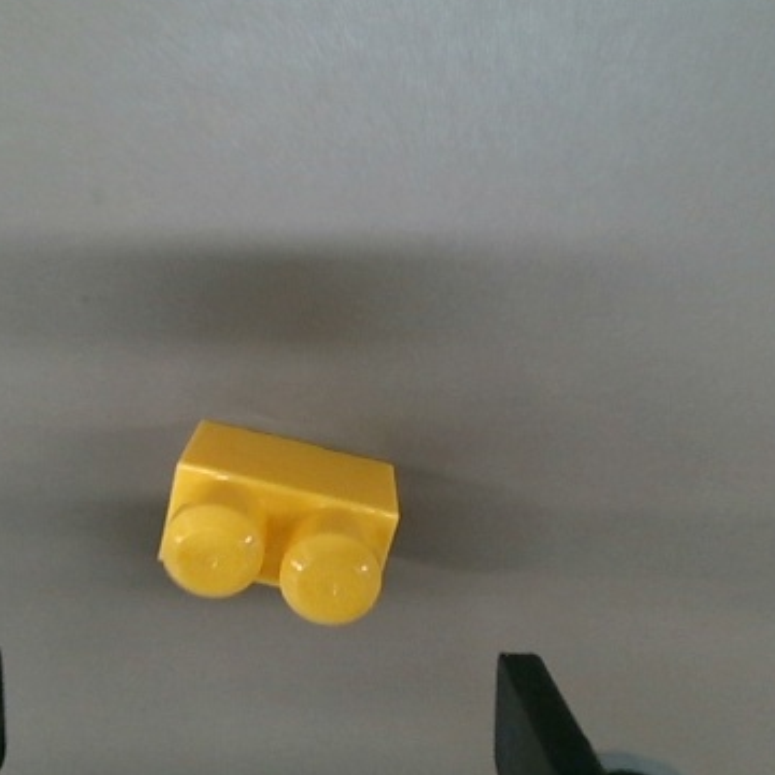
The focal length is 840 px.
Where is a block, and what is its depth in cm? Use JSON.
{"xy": [268, 509], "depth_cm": 22.7}
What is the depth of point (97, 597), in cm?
27.5
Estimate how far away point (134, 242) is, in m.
0.245
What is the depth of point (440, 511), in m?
0.264
